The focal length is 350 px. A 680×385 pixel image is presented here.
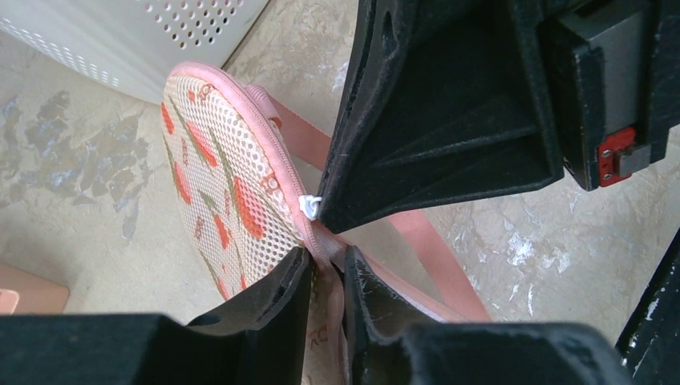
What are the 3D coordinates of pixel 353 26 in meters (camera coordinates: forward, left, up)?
(0.313, -0.008, 0.155)

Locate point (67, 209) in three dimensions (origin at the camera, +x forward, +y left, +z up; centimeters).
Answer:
(31.2, 25.3, -1.2)

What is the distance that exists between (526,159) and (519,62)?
0.038 m

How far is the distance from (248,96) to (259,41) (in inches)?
8.05

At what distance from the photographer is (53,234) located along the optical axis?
30.9 cm

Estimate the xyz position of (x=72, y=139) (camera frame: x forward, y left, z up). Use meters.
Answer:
(0.325, 0.259, 0.053)

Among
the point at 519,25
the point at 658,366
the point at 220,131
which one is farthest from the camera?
the point at 658,366

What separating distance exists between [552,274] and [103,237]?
1.221ft

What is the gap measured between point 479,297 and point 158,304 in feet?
0.848

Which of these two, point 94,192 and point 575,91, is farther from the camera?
point 94,192

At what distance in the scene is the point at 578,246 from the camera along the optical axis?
25.7 cm

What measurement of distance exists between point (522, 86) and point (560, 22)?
16 mm

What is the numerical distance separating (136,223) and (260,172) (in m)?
0.217

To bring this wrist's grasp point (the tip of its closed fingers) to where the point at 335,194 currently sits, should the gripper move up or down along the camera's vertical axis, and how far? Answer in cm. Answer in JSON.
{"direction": "up", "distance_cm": 2.4}

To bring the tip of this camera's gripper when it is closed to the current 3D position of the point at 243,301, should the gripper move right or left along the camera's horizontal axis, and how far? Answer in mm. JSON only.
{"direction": "left", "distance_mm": 18}

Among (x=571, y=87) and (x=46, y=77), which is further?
(x=46, y=77)

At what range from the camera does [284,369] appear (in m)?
0.078

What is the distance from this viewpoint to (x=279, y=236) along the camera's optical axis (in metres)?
0.149

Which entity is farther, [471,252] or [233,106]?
[471,252]

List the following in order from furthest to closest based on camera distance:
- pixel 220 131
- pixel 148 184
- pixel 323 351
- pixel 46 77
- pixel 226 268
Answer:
pixel 46 77 → pixel 148 184 → pixel 226 268 → pixel 220 131 → pixel 323 351

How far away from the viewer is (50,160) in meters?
0.324

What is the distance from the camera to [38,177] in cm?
32.2

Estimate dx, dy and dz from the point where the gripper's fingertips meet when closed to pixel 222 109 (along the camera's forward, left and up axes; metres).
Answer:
(0.003, 0.046, 0.062)

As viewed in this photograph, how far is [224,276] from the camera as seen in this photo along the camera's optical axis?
0.710ft

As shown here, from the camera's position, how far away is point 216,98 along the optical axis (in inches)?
6.00

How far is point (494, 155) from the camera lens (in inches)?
4.20

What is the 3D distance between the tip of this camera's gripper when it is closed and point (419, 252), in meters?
0.136
